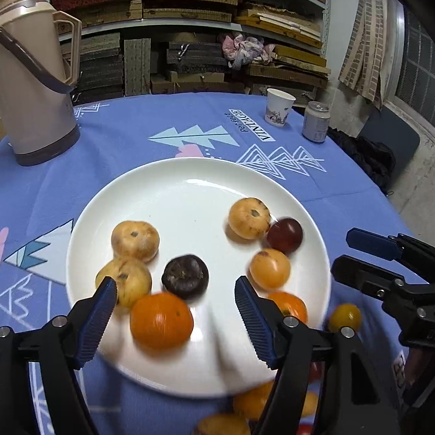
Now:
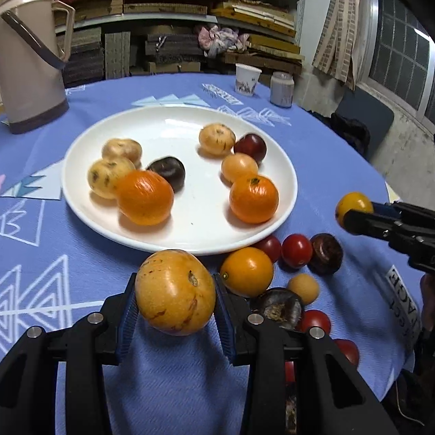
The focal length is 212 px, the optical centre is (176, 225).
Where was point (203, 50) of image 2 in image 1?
[227, 60]
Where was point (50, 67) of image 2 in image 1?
[54, 93]
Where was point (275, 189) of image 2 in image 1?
[305, 316]
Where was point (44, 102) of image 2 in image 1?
[50, 133]
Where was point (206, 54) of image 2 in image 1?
[231, 65]
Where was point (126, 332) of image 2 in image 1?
on the gripper
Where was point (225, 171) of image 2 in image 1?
[254, 274]
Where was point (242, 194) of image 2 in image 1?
hidden
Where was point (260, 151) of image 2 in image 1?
[296, 244]
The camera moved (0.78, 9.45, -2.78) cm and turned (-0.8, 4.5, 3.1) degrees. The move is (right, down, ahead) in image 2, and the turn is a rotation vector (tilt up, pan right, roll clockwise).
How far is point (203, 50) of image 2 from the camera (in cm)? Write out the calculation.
Same point in image 1: (227, 60)
Lens distortion: too large to triangulate
Estimated depth ≈ 103.1 cm
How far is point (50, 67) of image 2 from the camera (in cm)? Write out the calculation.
Same point in image 1: (54, 93)
Lens distortion: too large to triangulate
Estimated depth ≈ 27.8 cm
